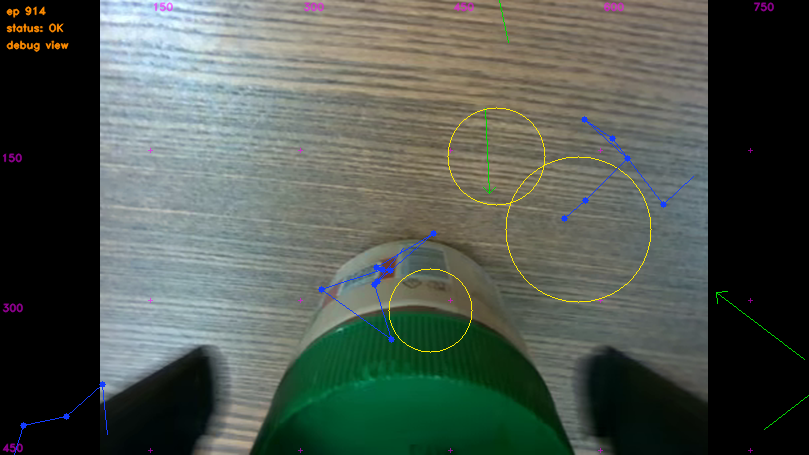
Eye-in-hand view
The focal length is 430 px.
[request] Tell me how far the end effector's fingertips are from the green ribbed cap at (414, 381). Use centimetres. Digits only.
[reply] 1.8
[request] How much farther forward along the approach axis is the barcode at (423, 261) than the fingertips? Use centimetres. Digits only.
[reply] 3.9
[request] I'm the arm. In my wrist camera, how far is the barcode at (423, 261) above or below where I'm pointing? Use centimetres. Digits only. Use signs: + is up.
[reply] 0.3
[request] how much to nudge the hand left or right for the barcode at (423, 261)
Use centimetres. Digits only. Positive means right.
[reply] 0.5
